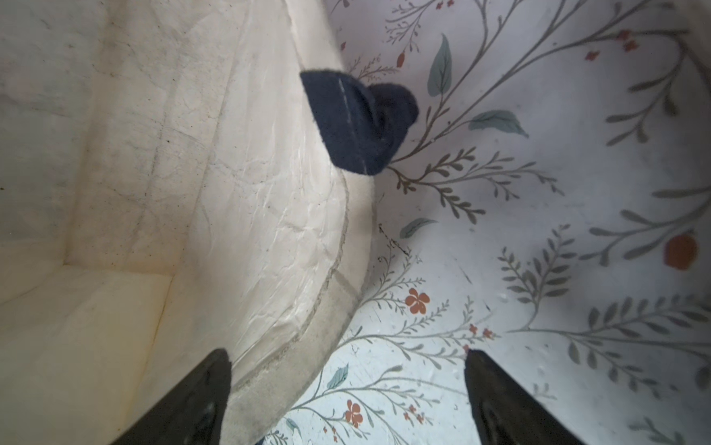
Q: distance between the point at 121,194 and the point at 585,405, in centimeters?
35.5 centimeters

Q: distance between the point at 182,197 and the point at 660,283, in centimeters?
33.8 centimeters

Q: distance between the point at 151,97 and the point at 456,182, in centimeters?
26.4 centimeters

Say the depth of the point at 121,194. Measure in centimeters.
25.1 centimeters

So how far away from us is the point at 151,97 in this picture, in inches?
9.1 inches

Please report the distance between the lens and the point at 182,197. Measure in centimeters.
27.4 centimeters

